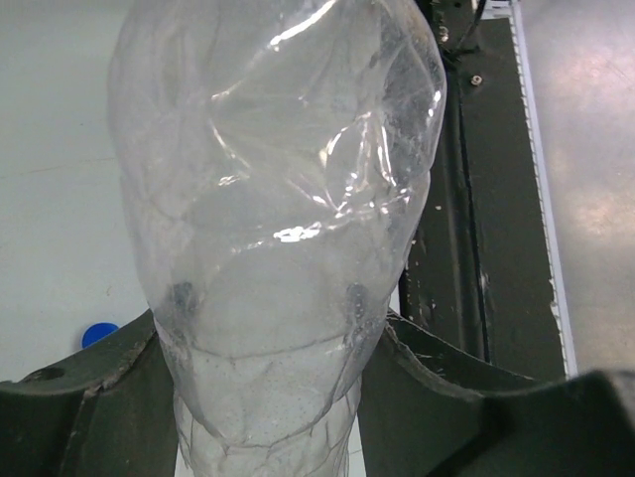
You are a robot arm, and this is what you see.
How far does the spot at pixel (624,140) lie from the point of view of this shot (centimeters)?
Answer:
approx. 40.4 cm
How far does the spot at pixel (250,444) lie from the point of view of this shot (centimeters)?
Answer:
approx. 6.9 cm
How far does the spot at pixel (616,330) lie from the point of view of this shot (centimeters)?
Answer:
approx. 36.1 cm
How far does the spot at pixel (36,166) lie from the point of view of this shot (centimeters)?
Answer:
approx. 36.7 cm
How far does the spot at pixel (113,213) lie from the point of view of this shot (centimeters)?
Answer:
approx. 36.1 cm
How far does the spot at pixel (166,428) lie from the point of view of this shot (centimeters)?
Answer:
approx. 9.9 cm
